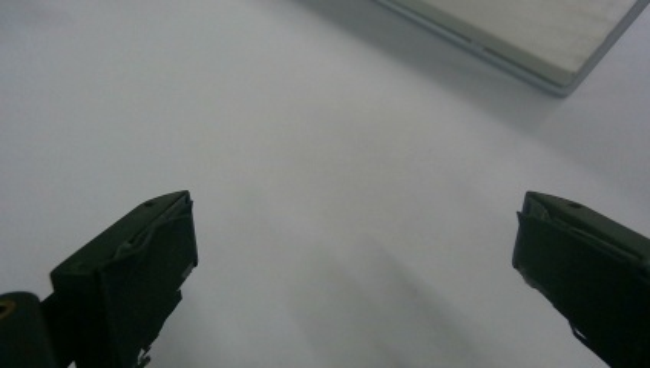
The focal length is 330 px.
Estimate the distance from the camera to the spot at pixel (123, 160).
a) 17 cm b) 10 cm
a)
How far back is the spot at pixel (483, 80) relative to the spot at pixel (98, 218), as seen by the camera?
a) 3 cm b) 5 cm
b)
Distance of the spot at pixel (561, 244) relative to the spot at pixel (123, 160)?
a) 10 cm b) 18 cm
b)
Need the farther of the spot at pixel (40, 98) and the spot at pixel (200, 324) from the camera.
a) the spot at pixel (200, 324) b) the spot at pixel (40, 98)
b)
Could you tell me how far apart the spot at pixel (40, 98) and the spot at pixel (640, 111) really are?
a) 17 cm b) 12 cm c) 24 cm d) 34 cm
d)
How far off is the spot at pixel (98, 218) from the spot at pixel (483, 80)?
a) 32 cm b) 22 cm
b)
